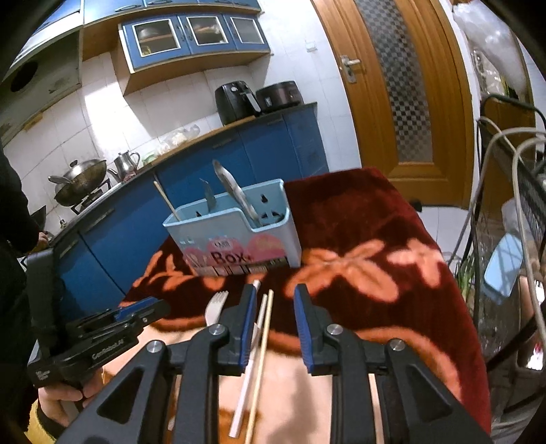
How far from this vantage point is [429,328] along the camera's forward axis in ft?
0.495

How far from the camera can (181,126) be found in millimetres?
1162

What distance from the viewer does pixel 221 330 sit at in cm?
7.7

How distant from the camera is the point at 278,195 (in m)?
0.297

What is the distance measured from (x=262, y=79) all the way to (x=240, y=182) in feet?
3.687

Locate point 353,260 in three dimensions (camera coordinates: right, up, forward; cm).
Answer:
(10.8, -3.2, 26.8)

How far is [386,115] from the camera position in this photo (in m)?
0.951

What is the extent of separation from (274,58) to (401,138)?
3.736 feet

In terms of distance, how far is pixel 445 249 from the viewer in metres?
0.861

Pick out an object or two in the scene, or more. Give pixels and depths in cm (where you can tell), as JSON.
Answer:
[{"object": "metal spoon", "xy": [235, 191], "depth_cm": 29.8}, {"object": "white stick", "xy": [248, 368]}, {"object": "wooden chopstick", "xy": [262, 351], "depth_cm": 19.7}]

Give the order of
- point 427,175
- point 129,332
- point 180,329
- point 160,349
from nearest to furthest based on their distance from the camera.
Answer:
point 160,349, point 129,332, point 180,329, point 427,175

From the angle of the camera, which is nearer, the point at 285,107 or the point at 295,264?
the point at 295,264

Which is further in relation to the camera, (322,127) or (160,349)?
(322,127)

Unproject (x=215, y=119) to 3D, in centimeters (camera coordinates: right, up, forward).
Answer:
(-42.8, 86.4, 132.8)

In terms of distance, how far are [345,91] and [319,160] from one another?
0.581 metres

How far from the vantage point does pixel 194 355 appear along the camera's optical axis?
0.062 metres

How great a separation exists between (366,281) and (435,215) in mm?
1294

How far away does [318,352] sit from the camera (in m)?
0.072
